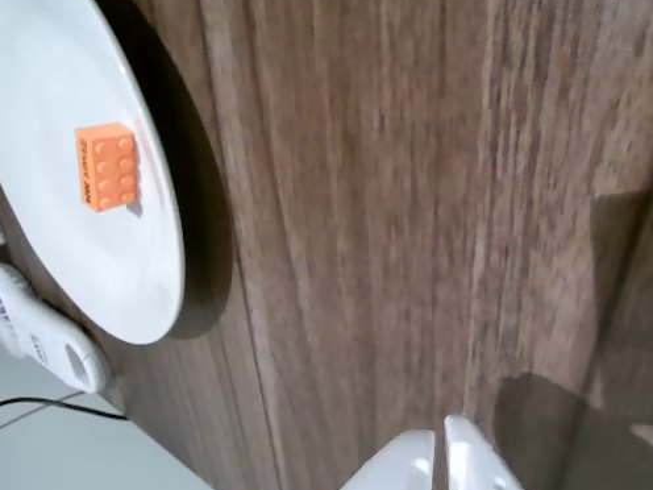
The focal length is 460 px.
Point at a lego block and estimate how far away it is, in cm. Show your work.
Location: (105, 167)
Edges: (104, 123), (113, 207)
Apparent size = √((113 − 104)² + (207 − 123)²) = 84 px
Real size ≈ 3.5 cm
Depth = focal length × real size ÷ apparent size = 460 × 3.5 ÷ 84 = 19.2 cm
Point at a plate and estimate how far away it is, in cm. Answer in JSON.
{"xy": [67, 65], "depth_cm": 21.6}
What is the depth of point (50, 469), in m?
0.409
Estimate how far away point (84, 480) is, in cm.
40.3
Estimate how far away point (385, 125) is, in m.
0.132
